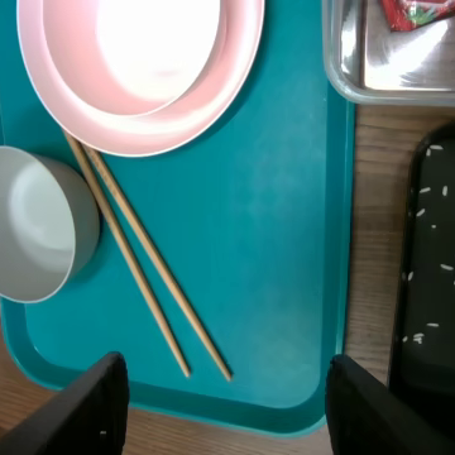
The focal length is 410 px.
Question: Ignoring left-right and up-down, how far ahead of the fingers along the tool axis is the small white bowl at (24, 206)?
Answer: about 0.258 metres

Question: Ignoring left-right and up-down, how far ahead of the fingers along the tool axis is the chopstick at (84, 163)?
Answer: about 0.242 metres

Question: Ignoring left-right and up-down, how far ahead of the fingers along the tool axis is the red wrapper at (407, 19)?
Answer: about 0.189 metres

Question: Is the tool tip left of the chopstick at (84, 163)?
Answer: no

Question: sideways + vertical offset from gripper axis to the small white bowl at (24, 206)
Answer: 0.177 metres left and 0.061 metres down

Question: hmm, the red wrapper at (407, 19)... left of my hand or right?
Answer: right

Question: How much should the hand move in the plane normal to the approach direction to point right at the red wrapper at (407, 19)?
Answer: 0.103 metres right and 0.082 metres up

